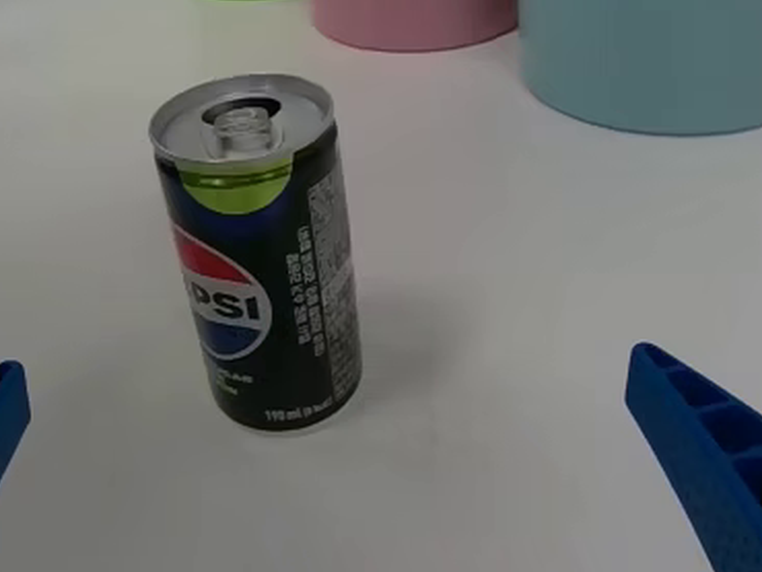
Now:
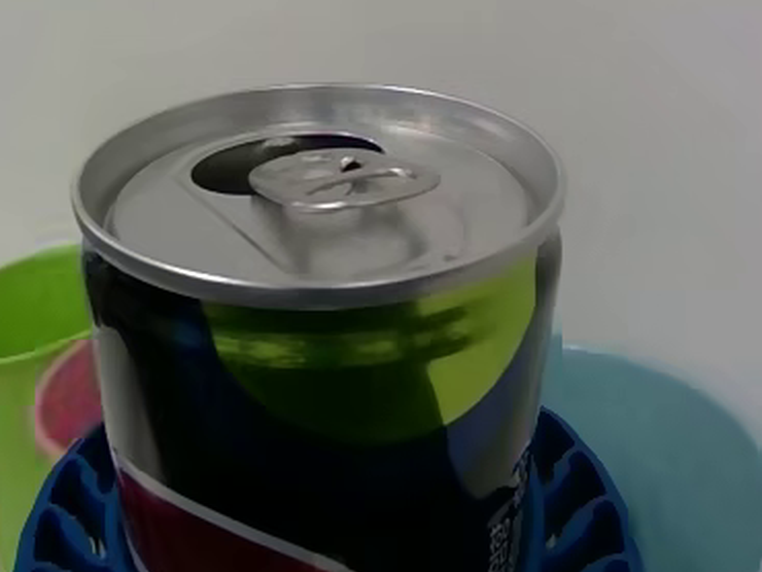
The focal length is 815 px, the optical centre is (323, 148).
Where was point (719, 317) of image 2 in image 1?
out of view
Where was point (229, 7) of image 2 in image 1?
out of view
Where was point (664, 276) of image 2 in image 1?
out of view
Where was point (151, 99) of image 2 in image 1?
out of view
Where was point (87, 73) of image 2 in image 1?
out of view
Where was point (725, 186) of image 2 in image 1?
out of view
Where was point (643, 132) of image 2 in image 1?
out of view
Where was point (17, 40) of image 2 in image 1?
out of view
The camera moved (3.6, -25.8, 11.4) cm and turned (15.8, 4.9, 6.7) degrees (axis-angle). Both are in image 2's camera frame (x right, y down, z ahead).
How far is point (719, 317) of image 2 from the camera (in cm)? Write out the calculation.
Match in image 1: out of view, so can't triangulate
Depth ≈ 33.2 cm
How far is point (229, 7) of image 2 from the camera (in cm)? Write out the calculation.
Match in image 1: out of view, so can't triangulate
Depth ≈ 45.3 cm
